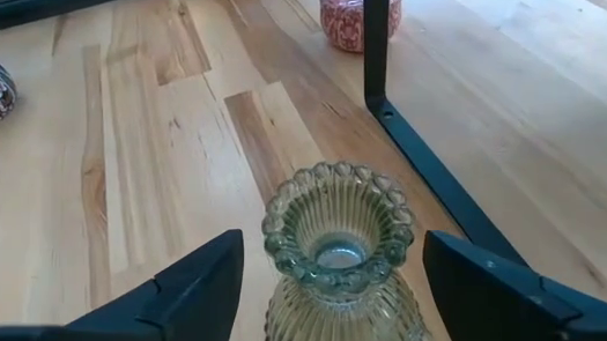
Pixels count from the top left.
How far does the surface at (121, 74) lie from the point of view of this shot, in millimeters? Somewhere near 314 millimeters.
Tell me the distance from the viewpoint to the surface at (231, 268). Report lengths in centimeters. About 9.1 centimeters from the camera.
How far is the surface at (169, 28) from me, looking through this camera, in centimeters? I'd estimate 35.8 centimeters.
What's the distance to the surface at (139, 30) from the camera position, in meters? That's 0.361 meters.
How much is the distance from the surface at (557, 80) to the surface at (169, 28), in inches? Somewhere around 12.9 inches.
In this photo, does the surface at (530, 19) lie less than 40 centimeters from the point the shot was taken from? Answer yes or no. Yes
